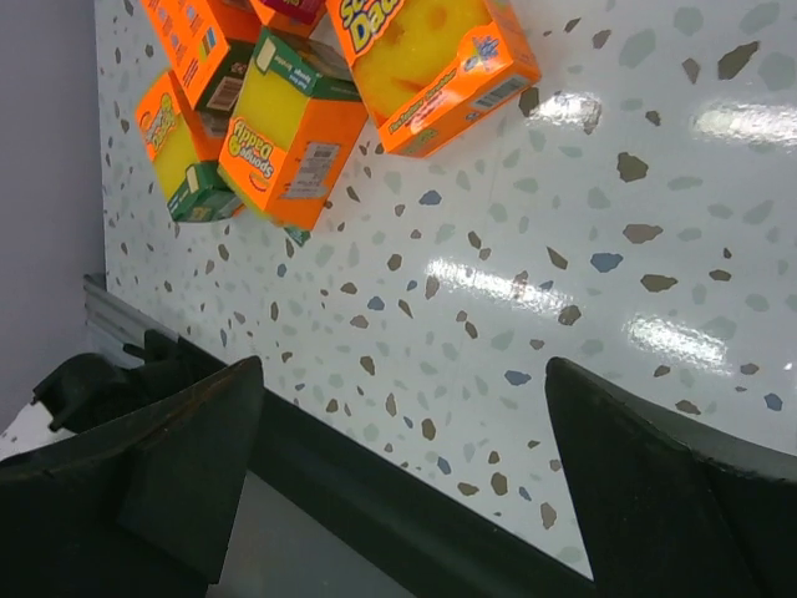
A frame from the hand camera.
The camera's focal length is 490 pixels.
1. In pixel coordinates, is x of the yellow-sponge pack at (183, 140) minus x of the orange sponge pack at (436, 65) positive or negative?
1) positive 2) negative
2
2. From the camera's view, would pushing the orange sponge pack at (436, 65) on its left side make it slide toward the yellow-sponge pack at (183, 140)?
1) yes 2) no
2
